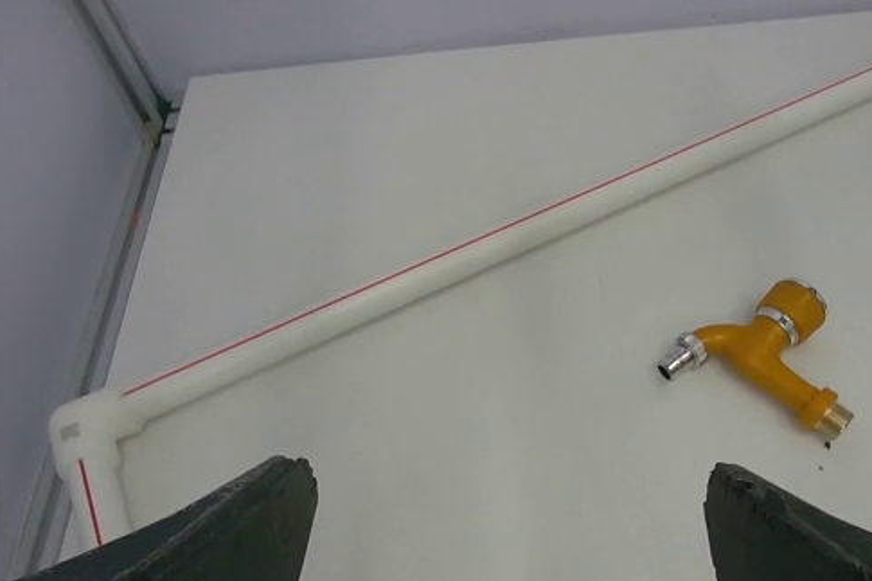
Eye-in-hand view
Operator: Need the left-right offset of the orange faucet located at column 765, row 342 wrt the fingertips. A rough figure will do.
Robot: Right by 15cm.
Operator: What's the approach-axis offset to the orange faucet located at column 765, row 342 from the fingertips? A rough figure will do.
Robot: 22cm.
